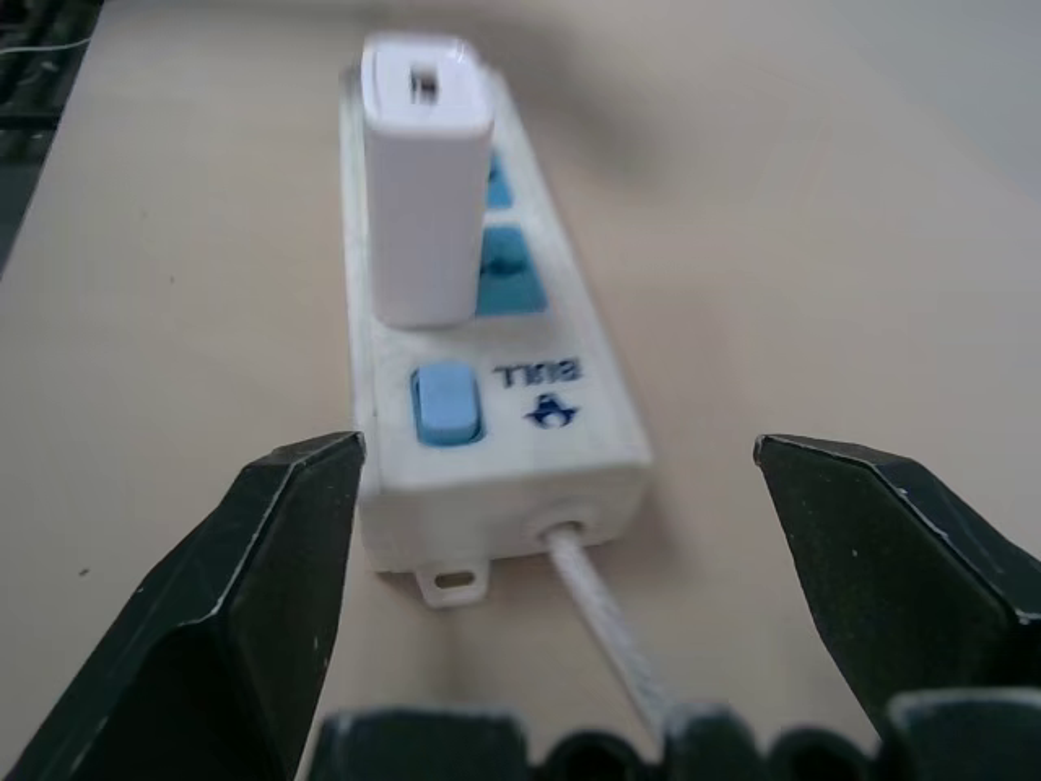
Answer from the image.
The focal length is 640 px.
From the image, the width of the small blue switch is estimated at 1.3 centimetres.
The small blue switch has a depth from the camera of 12.8 centimetres.
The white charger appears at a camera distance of 11.9 centimetres.
